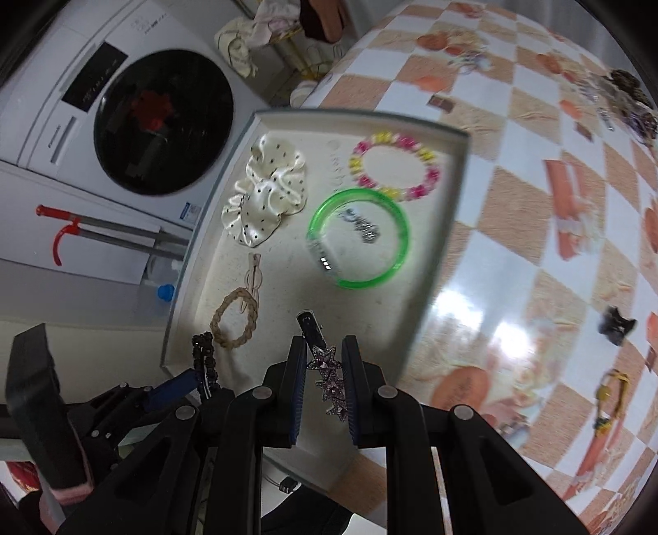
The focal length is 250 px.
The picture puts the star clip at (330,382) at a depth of 12.5 cm.
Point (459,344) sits 16.0 cm from the camera.
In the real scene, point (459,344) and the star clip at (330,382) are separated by 10.2 cm, point to point.
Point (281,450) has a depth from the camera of 18.3 cm.
